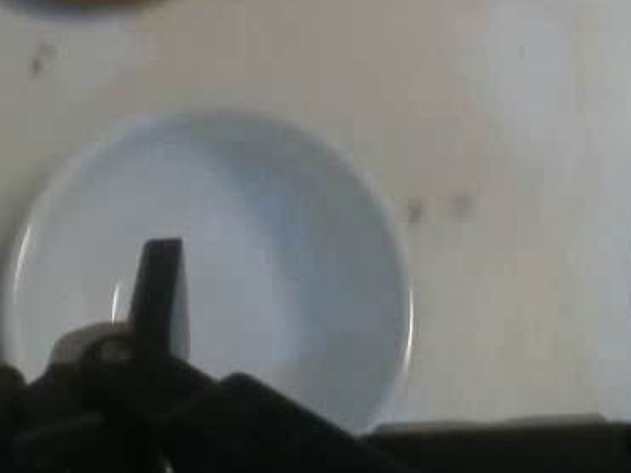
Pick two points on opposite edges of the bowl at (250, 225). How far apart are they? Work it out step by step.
Actual size ~ 15.1 cm
Edge pixels: (20, 227), (411, 291)
Size in pixels = sqrt((411 - 20)**2 + (291 - 227)**2) = 396 px
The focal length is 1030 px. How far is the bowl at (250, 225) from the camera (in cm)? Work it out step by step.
Distance = focal length * actual size / size in pixels = 1030 * 15.1 / 396 = 39.3 cm
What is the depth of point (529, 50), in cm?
46.2
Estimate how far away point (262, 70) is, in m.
0.455
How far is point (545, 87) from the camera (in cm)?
45.6
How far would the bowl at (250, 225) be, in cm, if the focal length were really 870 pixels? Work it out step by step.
Distance = focal length * actual size / size in pixels = 870 * 15.1 / 396 = 33.2 cm
